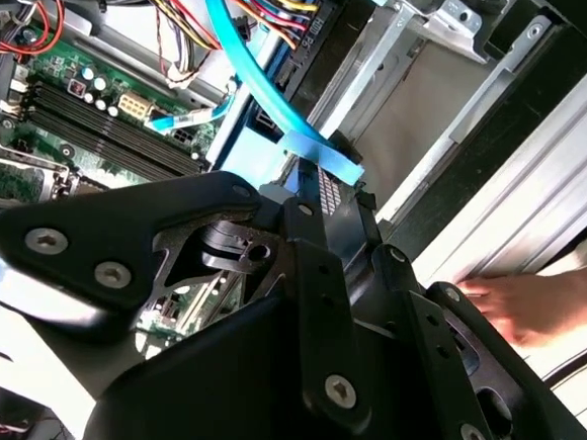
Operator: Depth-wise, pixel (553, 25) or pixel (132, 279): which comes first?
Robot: pixel (132, 279)
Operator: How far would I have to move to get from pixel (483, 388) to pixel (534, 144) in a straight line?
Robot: approximately 318 millimeters
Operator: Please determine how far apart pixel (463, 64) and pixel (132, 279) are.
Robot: approximately 196 millimeters
